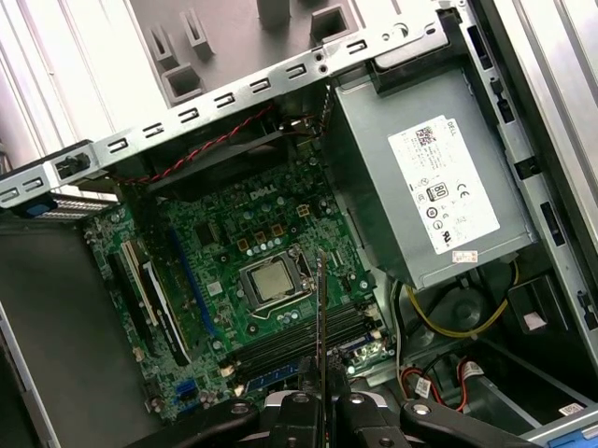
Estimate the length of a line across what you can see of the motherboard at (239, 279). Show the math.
Real size ≈ 24.4 cm
Edges: (118, 310), (356, 250)
Size in the image = sqrt((356 - 118)^2 + (310 - 250)^2) = 245 px
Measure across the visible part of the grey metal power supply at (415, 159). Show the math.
Real size ≈ 11.6 cm
Edges: (389, 95), (463, 271)
Size in the image = sqrt((463 - 389)^2 + (271 - 95)^2) = 191 px
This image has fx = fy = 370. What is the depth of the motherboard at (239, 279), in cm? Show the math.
Depth = focal length * real size / size in the image = 370 * 24.4 / 245 = 36.8 cm
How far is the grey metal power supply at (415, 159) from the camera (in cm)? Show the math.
Depth = focal length * real size / size in the image = 370 * 11.6 / 191 = 22.5 cm
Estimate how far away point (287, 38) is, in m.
0.375
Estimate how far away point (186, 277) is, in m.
0.351
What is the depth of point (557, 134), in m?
0.205
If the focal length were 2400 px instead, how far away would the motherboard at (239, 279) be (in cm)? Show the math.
Depth = focal length * real size / size in the image = 2400 * 24.4 / 245 = 239.0 cm
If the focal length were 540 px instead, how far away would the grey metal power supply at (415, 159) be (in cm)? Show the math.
Depth = focal length * real size / size in the image = 540 * 11.6 / 191 = 32.8 cm
